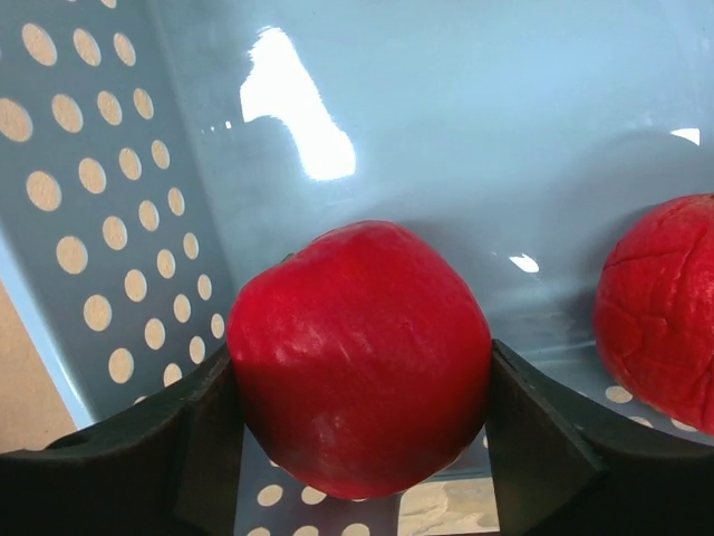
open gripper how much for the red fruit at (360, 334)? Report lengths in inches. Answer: Just about 2.6 inches.
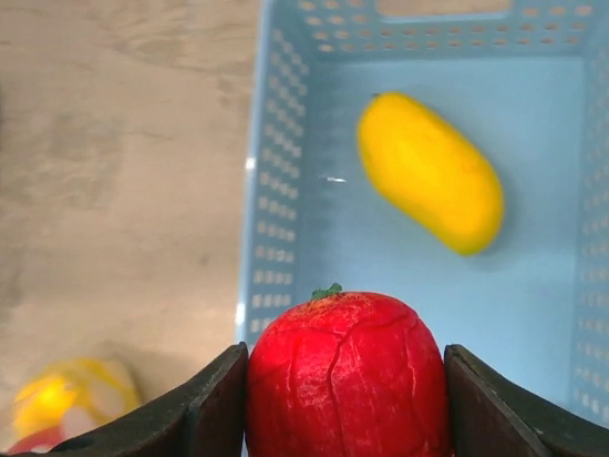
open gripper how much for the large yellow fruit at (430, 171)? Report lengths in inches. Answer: Just about 2.3 inches.
